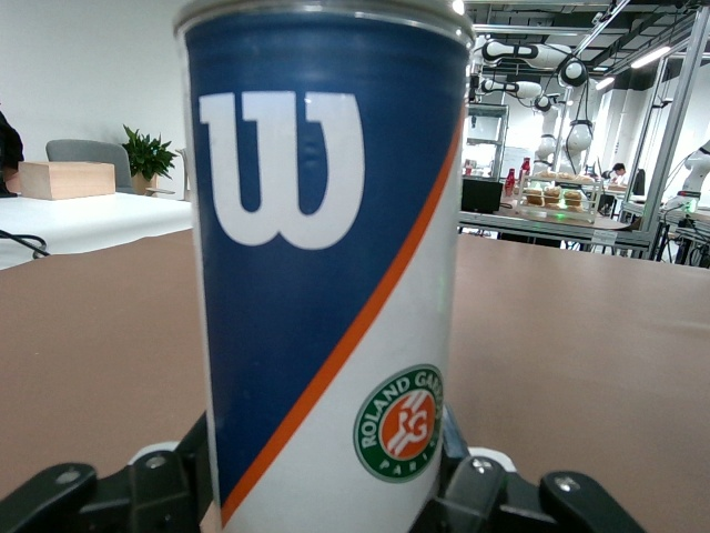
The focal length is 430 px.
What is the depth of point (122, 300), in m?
0.487
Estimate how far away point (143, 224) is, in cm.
93.7
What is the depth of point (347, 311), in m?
0.083
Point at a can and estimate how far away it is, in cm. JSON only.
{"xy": [324, 104], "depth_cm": 7.3}
